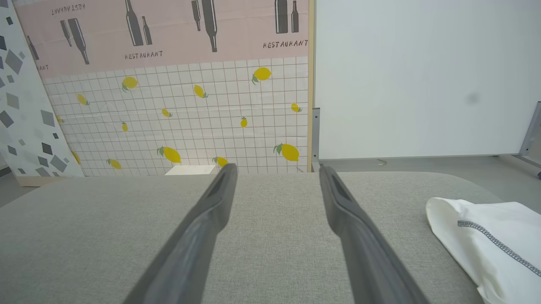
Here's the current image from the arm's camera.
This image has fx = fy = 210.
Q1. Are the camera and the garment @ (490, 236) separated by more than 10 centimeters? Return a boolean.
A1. True

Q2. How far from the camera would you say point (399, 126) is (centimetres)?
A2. 106.1 centimeters.

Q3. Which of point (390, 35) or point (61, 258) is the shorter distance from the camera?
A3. Point (61, 258).

